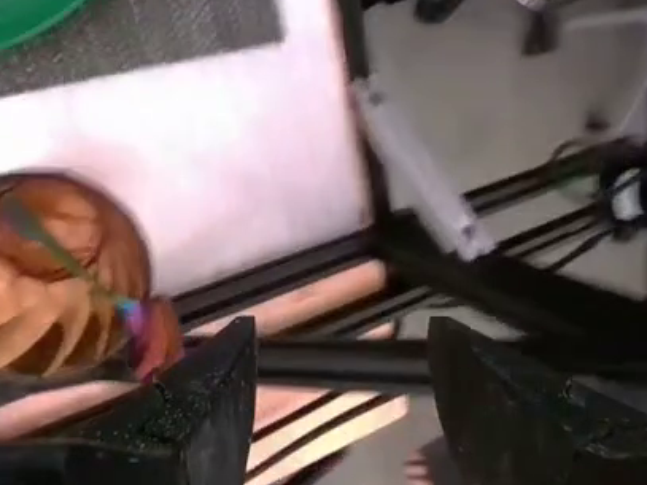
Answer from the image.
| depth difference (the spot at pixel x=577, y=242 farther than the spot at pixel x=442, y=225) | 16 centimeters |
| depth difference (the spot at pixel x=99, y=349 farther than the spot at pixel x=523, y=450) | 15 centimeters |
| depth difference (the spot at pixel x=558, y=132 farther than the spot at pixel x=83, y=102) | 108 centimeters |
